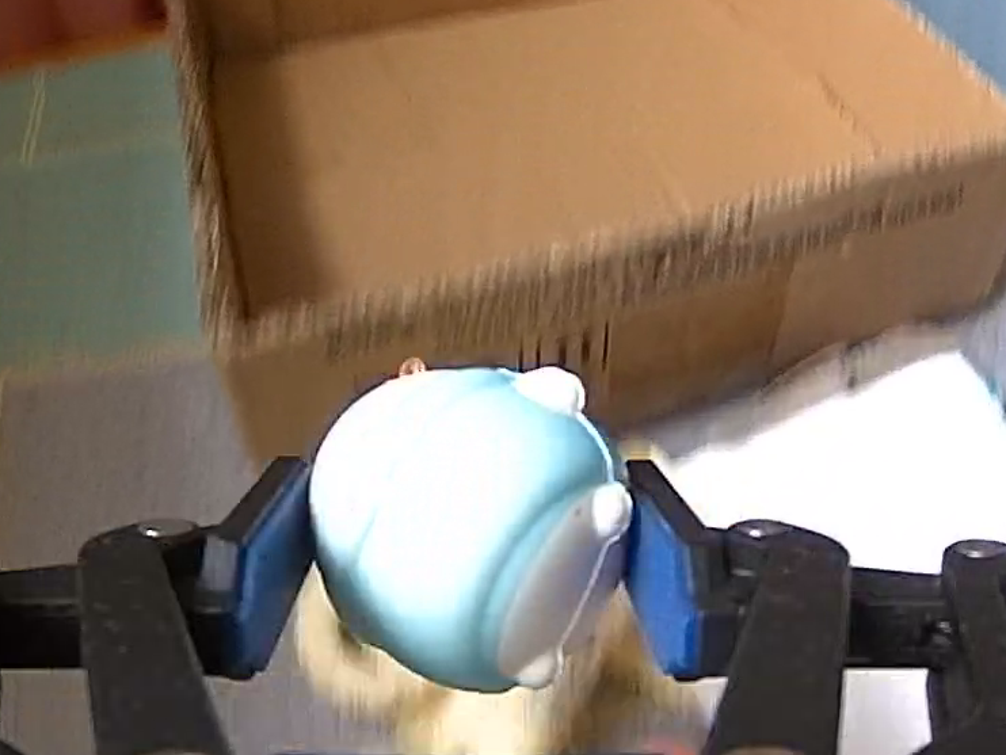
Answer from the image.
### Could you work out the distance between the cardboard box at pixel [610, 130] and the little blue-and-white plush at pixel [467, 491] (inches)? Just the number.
11.4

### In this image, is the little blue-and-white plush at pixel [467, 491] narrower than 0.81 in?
no

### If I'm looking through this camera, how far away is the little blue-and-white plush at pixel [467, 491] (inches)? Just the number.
4.5

